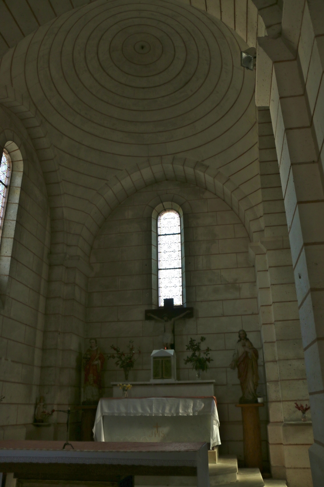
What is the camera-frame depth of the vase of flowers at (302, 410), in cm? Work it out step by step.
Opposite edges: (302, 403), (302, 420)
Actual span across the view ≈ 30.4 cm
Span in pixels = 420 − 403 = 17 px
Focal length ≈ 400 px
Depth = focal length × actual span / span in pixels = 400 × 30.4 / 17 = 715.3 cm
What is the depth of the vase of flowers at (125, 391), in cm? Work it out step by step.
Opposite edges: (117, 385), (131, 385)
Actual span across the view ≈ 29.7 cm
Span in pixels = 131 − 117 = 14 px
Depth = focal length × actual span / span in pixels = 400 × 29.7 / 14 = 848.6 cm
